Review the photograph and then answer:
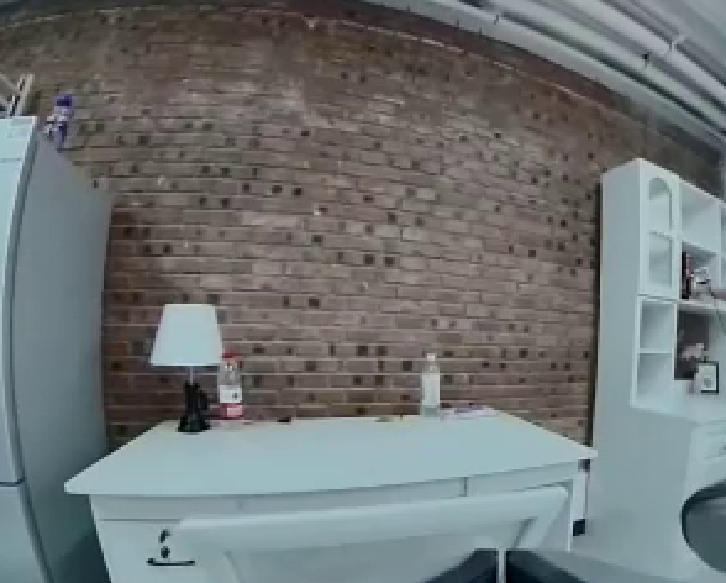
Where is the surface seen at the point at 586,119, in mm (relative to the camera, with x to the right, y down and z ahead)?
(1110, -988, 1727)

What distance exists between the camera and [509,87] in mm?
1683

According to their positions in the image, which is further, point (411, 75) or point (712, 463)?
point (411, 75)

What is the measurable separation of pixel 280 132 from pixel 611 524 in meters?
2.25

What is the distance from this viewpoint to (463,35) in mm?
1686

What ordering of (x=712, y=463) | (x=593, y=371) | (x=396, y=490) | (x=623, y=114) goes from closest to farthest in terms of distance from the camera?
(x=396, y=490), (x=712, y=463), (x=593, y=371), (x=623, y=114)

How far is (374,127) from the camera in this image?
157.1 cm

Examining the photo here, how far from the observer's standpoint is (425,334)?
4.914ft

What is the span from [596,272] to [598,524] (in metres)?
1.30

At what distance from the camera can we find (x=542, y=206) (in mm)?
1626

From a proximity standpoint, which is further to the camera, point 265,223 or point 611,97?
point 611,97

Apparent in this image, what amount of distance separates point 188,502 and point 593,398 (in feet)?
5.72

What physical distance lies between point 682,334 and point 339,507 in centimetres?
212.3

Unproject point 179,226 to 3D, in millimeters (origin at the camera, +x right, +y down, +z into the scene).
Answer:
(-685, -251, 1446)

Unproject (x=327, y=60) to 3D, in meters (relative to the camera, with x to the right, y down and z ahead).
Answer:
(-0.199, -0.979, 1.586)

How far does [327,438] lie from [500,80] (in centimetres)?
175.3

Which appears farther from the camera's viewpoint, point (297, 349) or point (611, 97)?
point (611, 97)

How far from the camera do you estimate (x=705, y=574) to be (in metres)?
0.82

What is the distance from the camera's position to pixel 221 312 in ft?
4.68

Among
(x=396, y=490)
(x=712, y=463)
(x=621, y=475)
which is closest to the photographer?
(x=396, y=490)

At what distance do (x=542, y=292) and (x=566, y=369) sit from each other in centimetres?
39.9

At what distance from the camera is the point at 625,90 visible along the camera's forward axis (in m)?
1.72

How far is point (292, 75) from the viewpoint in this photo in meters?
1.56
